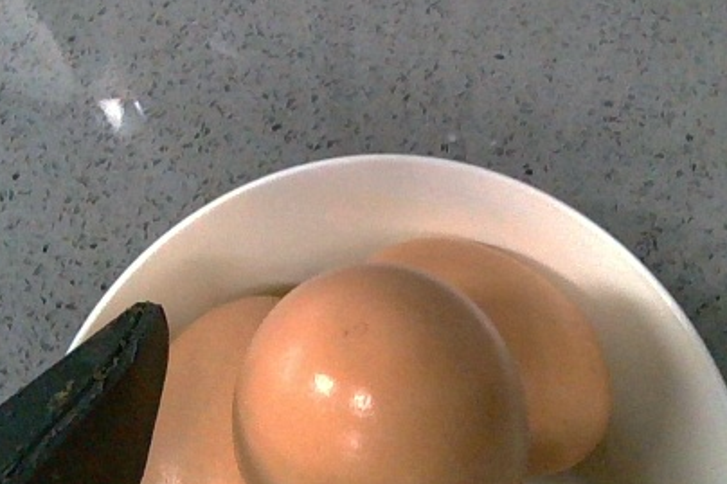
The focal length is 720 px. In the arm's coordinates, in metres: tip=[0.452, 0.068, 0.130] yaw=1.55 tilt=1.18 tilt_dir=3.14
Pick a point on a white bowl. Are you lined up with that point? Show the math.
White bowl: pixel (294, 222)
Where the gripper would land if it went straight down: (441, 327)
Offset right in the image: about -0.028 m
Offset up in the image: about 0.035 m
Image right, in the arm's axes = (cos(yaw), sin(yaw)) = (cos(1.55), sin(1.55)) = (0.021, 1.000)
Image up, in the arm's axes = (-sin(yaw), cos(yaw)) = (-1.000, 0.021)
Move = offset right * image right + offset up * image up = -0.028 * (0.021, 1.000) + 0.035 * (-1.000, 0.021) = (-0.036, -0.027) m
Goal = tip + move = (0.452, 0.068) + (-0.036, -0.027) = (0.416, 0.041) m
Length of the move = sqrt((-0.036)^2 + (-0.027)^2) = 0.045 m
Lined up (within 0.02 m)? 0.045 >= 0.02, so no
